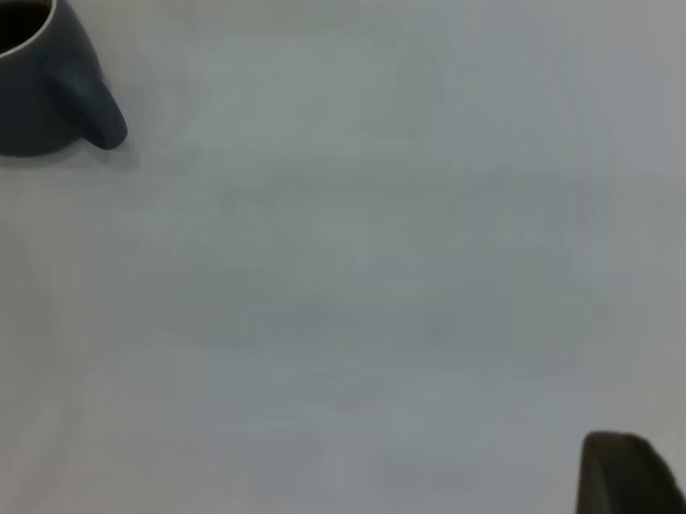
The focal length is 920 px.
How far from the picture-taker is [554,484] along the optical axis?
536 mm

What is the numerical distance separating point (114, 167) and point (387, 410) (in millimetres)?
251

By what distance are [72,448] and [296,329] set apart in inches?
5.86

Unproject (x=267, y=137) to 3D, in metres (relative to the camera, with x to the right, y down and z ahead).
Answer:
(-0.053, -0.084, 0.646)

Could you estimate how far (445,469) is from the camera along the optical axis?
53.9 centimetres

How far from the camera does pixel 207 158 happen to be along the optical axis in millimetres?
637

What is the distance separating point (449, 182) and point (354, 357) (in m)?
0.14

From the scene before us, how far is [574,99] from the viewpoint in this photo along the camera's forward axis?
0.67m

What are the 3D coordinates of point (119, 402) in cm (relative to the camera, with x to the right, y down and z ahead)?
(-13.3, 8.7, 55.3)

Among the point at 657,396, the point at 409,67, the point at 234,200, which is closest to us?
the point at 657,396

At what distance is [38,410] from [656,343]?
378 millimetres

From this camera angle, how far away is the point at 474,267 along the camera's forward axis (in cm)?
60.1

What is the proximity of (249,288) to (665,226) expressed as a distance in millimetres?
279

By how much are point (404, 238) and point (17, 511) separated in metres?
0.28

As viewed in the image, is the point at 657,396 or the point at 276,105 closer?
the point at 657,396

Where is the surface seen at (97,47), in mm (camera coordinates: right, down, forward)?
(-180, -155, 680)

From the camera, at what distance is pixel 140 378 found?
0.56 meters

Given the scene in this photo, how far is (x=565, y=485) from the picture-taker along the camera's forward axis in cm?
53.6

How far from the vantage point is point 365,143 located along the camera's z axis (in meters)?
0.65

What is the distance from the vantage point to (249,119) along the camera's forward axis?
25.74 inches

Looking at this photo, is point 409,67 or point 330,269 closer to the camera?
point 330,269

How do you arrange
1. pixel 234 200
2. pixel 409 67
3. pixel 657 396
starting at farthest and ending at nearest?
pixel 409 67, pixel 234 200, pixel 657 396

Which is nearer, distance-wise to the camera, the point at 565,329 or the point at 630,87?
the point at 565,329
